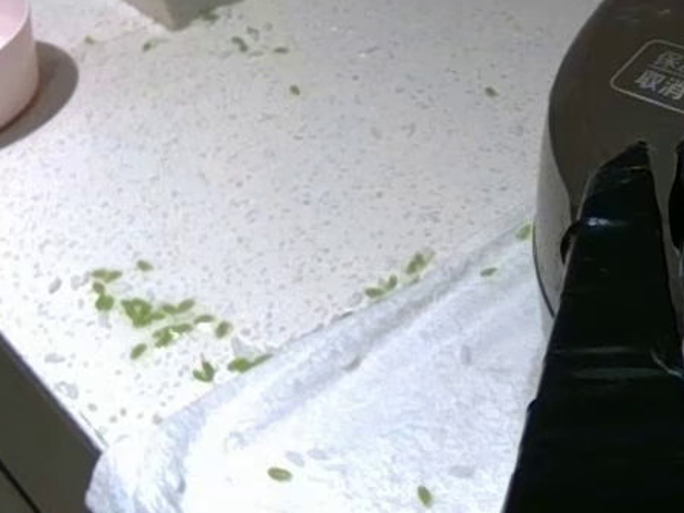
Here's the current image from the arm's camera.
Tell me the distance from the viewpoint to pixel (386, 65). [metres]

0.567

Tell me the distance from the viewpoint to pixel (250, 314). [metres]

0.444

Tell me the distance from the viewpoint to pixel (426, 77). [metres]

0.551

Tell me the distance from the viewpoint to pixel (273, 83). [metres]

0.572

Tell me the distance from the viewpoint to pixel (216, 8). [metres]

0.637

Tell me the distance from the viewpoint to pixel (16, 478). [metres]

0.773

